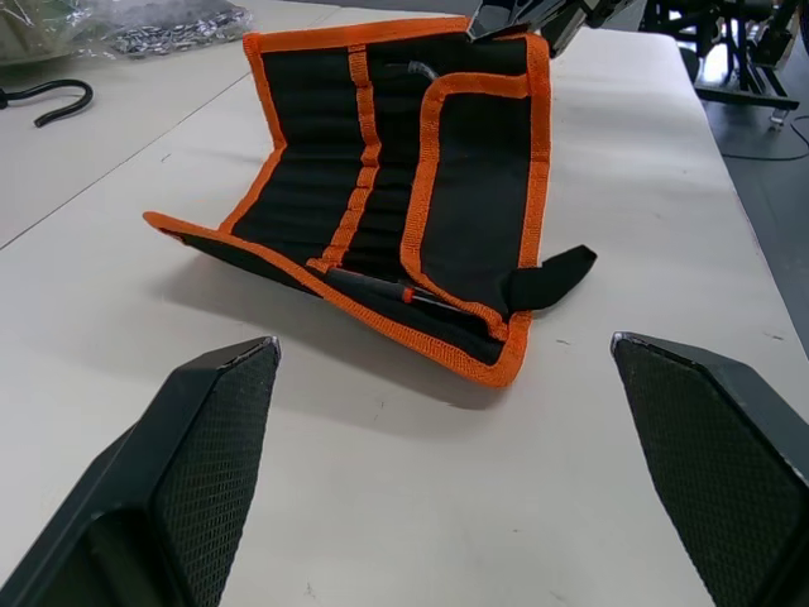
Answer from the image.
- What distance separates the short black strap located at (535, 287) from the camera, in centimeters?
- That's 22.2 centimeters.
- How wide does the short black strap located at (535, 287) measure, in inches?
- It's about 0.7 inches across.
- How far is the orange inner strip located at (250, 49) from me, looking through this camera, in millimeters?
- About 270 millimeters from the camera.
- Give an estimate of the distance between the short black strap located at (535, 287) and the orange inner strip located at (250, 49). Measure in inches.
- That's roughly 7.8 inches.
